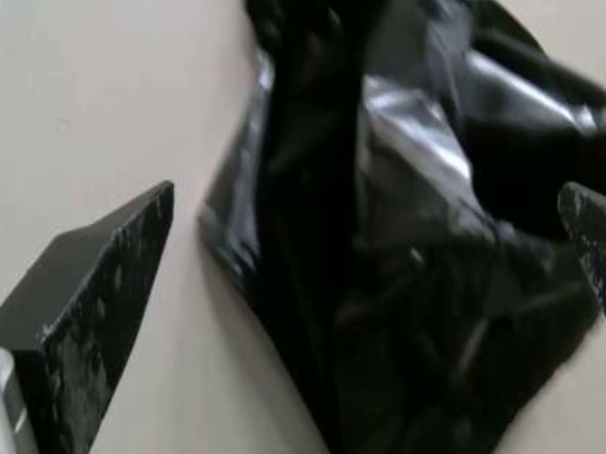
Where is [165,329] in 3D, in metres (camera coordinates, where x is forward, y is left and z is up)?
(0.348, 0.100, -0.056)

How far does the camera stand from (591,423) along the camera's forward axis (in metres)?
0.602

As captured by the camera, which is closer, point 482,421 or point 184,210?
point 184,210

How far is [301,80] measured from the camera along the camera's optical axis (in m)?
0.373

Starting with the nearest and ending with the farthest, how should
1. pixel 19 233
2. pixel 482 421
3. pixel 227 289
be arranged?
1. pixel 19 233
2. pixel 227 289
3. pixel 482 421

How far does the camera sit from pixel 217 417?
0.364 m

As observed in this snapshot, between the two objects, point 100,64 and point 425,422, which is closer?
point 100,64

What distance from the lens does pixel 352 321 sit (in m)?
0.369

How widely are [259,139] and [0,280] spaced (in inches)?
7.33

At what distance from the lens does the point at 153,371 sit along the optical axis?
1.123 feet

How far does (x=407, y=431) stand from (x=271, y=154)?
0.704 feet

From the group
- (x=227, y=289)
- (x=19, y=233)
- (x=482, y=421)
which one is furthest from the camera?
(x=482, y=421)

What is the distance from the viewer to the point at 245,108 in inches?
15.07

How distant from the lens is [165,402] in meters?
0.346

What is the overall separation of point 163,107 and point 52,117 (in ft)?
0.240

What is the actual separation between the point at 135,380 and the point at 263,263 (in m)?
0.108

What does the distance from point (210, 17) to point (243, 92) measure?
0.052 meters

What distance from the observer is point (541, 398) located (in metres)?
0.554

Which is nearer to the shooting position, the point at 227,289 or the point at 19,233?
the point at 19,233

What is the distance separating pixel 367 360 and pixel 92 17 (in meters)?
0.284

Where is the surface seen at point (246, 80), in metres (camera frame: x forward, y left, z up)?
(0.385, 0.047, 0.091)

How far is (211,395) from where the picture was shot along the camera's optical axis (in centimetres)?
36.2

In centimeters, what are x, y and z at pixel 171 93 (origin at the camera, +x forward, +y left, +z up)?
(35.4, 10.0, 7.6)
